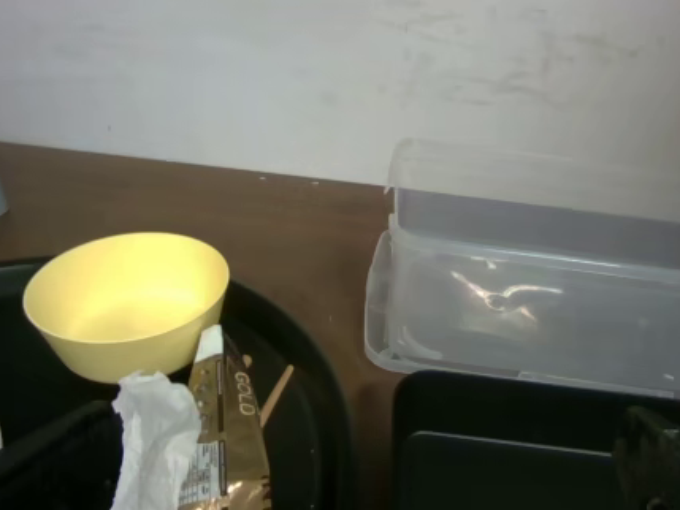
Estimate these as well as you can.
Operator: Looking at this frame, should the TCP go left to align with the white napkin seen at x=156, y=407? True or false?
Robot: true
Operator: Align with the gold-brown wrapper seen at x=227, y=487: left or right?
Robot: left
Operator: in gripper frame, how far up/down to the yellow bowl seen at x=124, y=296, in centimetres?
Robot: 11.9 cm down
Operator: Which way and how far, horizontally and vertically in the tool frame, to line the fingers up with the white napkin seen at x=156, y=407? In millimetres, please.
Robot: 90 mm left and 85 mm down
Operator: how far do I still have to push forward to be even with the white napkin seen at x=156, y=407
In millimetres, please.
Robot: 98 mm
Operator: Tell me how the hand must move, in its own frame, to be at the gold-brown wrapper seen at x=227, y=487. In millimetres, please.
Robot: 60 mm left, 117 mm down and 85 mm forward
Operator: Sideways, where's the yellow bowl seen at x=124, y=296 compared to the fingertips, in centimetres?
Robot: 17.5 cm left
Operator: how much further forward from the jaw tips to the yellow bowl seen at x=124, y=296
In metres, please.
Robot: 0.247 m
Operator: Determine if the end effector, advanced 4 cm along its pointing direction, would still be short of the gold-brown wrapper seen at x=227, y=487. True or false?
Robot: true
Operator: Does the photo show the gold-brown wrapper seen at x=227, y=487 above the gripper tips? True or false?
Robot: false
